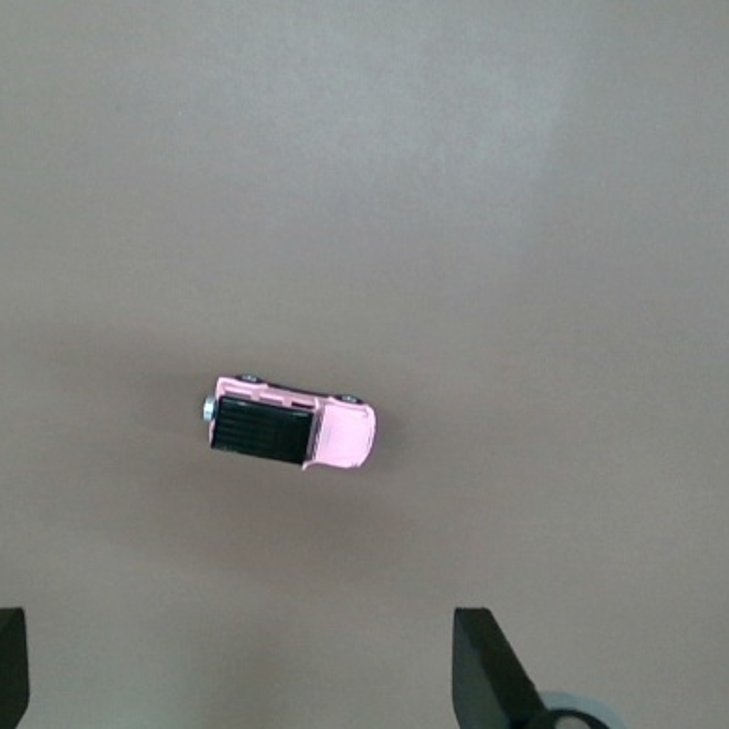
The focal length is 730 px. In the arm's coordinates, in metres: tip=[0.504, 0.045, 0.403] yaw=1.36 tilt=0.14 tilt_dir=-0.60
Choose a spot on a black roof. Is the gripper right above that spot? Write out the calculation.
Black roof: pixel (251, 428)
Going straight down, the gripper lands at: (302, 313)
Error right in the picture: about -0.037 m
Error up in the picture: about -0.076 m
Picture right, in the arm's axes = (cos(yaw), sin(yaw)) = (cos(1.36), sin(1.36)) = (0.209, 0.978)
Picture up, in the arm's axes = (-sin(yaw), cos(yaw)) = (-0.978, 0.209)
Move = error right * picture right + error up * picture up = -0.037 * (0.209, 0.978) + (-0.076) * (-0.978, 0.209) = (0.067, -0.052) m
New position = tip + move = (0.504, 0.045) + (0.067, -0.052) = (0.571, -0.007) m
Length of the move = sqrt(0.067^2 + (-0.052)^2) = 0.085 m
Lined up (within 0.02 m)? 0.085 >= 0.02, so no
